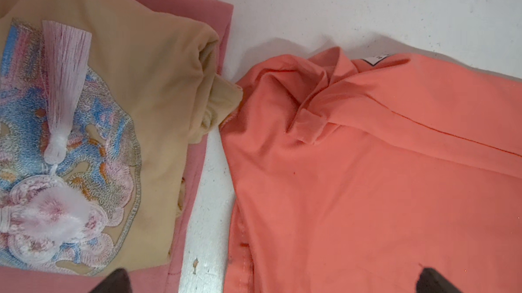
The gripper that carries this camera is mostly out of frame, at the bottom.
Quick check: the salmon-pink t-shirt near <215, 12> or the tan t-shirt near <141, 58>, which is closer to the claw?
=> tan t-shirt
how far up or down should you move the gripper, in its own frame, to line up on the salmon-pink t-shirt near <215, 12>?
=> up by 2.3 inches
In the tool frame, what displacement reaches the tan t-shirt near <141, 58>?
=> left by 2.8 inches, then up by 1.7 inches, then forward by 4.1 inches
